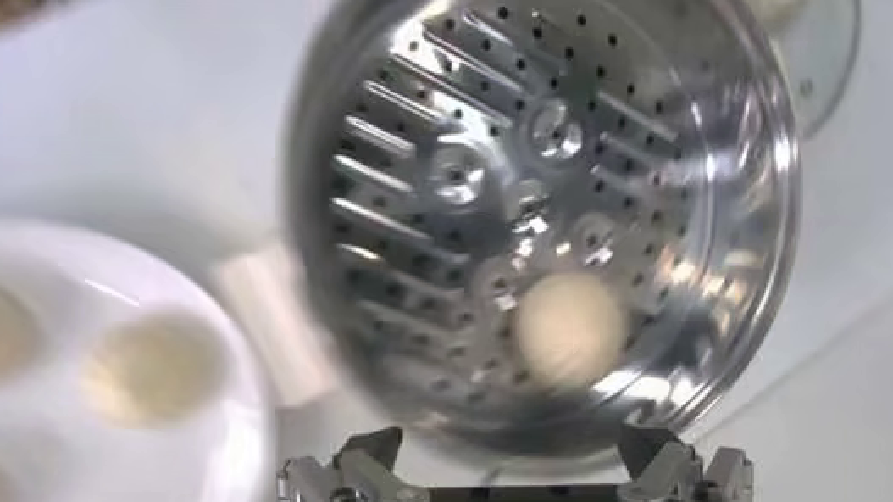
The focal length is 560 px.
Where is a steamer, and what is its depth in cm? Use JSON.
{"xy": [460, 150], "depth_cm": 33.6}
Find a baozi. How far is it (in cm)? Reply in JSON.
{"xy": [568, 328], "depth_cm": 33.6}
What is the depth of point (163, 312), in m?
0.416
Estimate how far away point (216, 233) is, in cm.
43.6
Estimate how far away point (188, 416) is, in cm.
43.5
